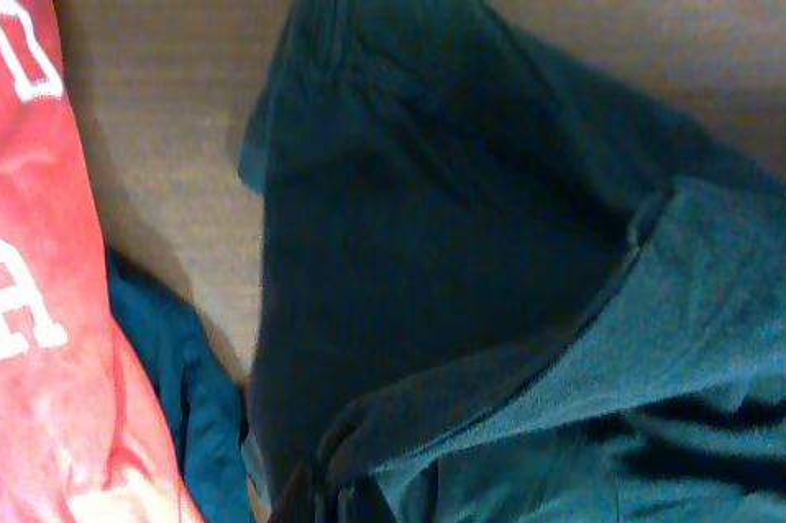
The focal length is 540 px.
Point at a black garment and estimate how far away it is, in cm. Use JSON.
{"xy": [159, 322], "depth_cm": 25.3}
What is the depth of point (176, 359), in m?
0.259
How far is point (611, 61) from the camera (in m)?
0.223
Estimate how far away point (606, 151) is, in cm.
22.9
